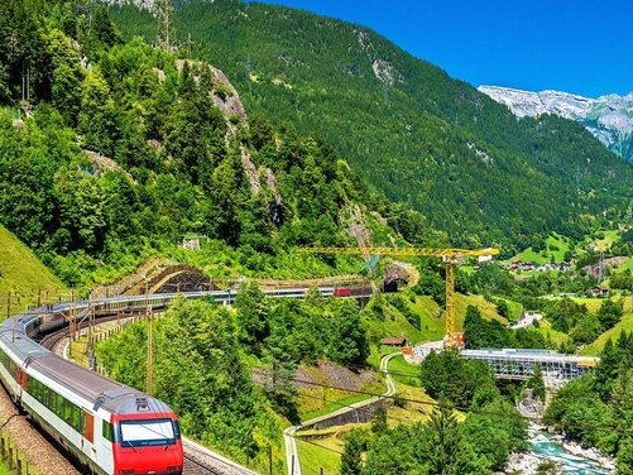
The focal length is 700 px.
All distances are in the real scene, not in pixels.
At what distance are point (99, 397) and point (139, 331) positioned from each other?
4132 cm

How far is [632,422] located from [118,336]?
52807mm

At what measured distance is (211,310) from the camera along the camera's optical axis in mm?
76579

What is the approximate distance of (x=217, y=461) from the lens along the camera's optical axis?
111 ft

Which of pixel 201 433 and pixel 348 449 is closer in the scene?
pixel 201 433

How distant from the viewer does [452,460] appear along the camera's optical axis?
64835mm

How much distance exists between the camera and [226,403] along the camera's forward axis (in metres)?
58.3

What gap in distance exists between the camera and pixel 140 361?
52.2 m

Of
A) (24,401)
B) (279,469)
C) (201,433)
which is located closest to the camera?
(24,401)

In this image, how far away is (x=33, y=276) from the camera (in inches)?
3002

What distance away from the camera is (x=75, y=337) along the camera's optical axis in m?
59.1

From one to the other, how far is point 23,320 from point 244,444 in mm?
20093

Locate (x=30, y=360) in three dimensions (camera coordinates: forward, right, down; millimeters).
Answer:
(35687, -14914, 6436)

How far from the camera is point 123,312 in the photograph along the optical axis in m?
77.9

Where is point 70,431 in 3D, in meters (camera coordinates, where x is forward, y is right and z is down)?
(28.32, -10.20, 8.03)

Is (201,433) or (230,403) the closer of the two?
(201,433)

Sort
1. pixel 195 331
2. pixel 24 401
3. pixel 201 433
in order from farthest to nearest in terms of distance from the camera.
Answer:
pixel 195 331 > pixel 201 433 > pixel 24 401

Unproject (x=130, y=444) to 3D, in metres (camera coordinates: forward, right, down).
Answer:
(24.07, -6.51, 7.24)

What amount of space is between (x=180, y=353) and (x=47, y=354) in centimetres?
2516

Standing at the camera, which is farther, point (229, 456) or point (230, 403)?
point (230, 403)

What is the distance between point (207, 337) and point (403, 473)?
2205 centimetres

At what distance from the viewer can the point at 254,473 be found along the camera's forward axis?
33.8m

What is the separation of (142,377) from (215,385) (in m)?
9.56
